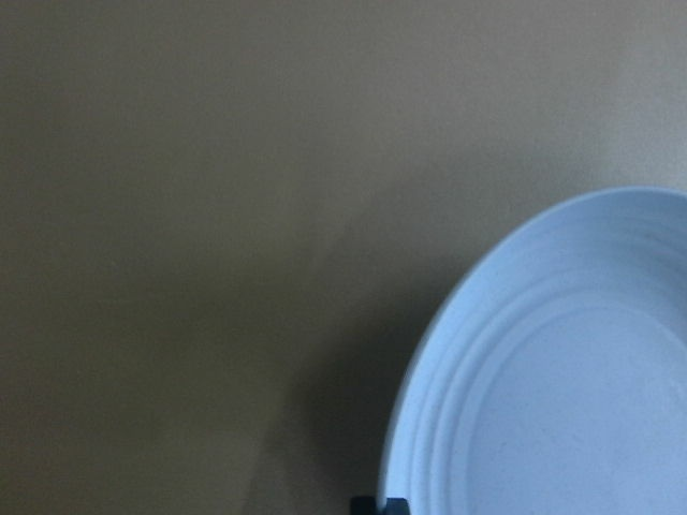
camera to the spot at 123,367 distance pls 0.173 meters
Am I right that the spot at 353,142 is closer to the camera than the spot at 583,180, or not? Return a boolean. True
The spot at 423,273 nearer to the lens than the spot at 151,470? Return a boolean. False
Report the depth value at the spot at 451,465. 0.181 meters
